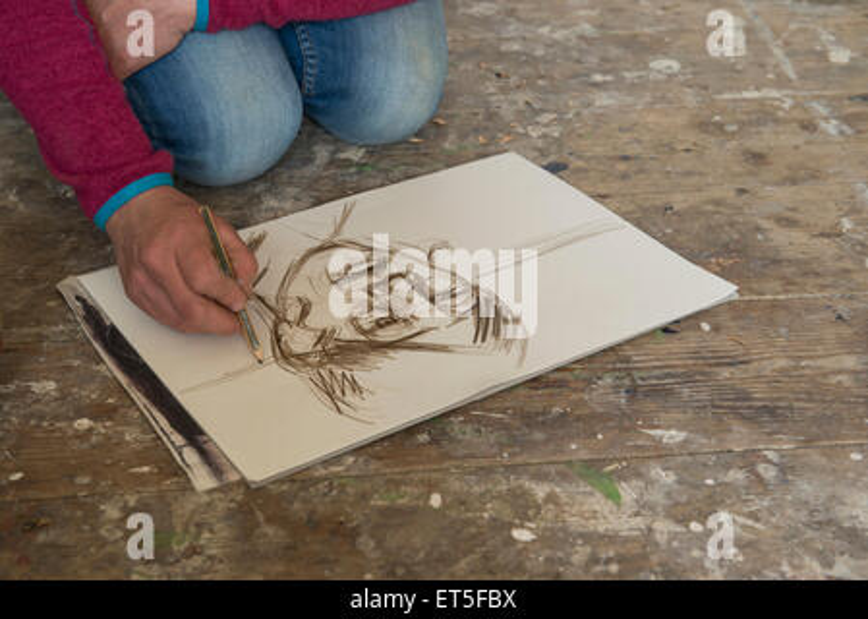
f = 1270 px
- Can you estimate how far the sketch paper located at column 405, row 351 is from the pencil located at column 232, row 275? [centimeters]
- 13 cm
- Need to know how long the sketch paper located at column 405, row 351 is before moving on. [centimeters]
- 46 cm
